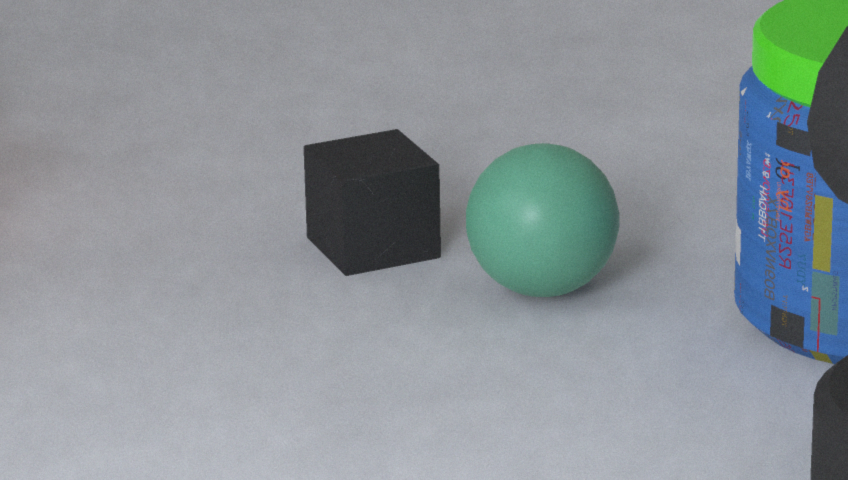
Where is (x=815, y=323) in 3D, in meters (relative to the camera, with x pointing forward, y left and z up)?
(0.892, -0.118, -0.025)

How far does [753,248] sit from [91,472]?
214mm

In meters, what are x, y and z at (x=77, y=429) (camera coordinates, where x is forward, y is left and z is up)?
(0.871, 0.102, -0.056)

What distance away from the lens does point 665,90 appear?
1.118 metres

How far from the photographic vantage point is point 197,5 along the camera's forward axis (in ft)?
3.993

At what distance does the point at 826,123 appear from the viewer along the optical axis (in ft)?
2.567

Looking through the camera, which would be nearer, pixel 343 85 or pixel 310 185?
pixel 310 185

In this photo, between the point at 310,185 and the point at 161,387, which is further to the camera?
the point at 310,185

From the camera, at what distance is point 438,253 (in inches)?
38.48

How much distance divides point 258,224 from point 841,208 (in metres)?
0.224

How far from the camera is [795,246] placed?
0.887 m

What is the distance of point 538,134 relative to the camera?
1.079 meters

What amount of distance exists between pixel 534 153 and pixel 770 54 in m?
0.090

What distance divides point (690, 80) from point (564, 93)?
0.050 meters

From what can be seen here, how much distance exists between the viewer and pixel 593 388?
35.00 inches

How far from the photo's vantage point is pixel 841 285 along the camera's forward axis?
883 mm

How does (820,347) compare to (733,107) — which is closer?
(820,347)
